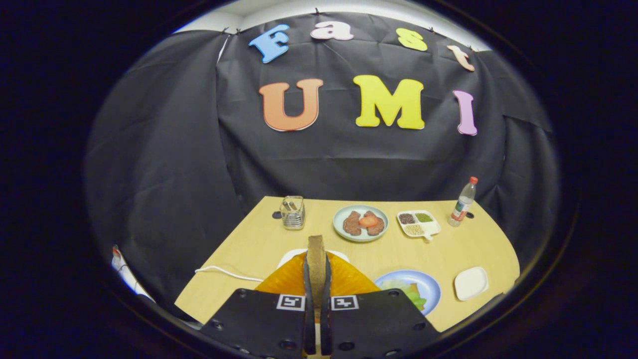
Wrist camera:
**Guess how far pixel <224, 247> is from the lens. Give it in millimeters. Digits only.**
430

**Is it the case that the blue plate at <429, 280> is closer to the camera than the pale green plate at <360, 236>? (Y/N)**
Y

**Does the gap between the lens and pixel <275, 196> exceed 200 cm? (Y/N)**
N

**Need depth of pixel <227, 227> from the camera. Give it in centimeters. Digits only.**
79

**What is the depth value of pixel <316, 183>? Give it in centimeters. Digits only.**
84

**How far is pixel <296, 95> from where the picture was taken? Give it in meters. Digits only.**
0.67

